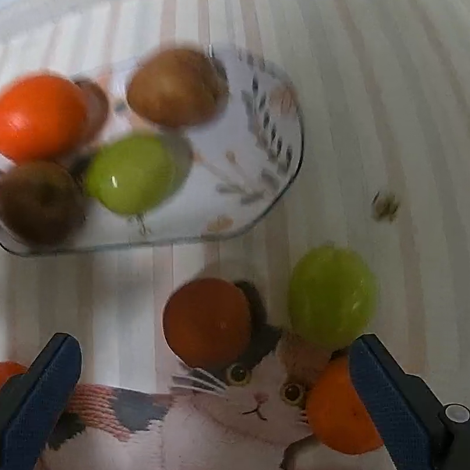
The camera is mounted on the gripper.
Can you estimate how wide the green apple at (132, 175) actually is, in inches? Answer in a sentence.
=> The breadth of the green apple at (132, 175) is about 2.3 in.
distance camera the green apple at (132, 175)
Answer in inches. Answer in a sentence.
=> Looking through the camera, the green apple at (132, 175) is about 8.7 in away.
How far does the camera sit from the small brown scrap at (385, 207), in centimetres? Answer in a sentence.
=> Along the camera's viewing axis, the small brown scrap at (385, 207) is 23.7 cm out.
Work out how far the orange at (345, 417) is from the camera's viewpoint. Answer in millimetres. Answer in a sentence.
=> Looking through the camera, the orange at (345, 417) is about 172 mm away.
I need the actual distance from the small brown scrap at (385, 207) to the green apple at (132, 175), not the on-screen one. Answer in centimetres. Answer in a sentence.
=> The distance of the small brown scrap at (385, 207) from the green apple at (132, 175) is about 17.7 cm.
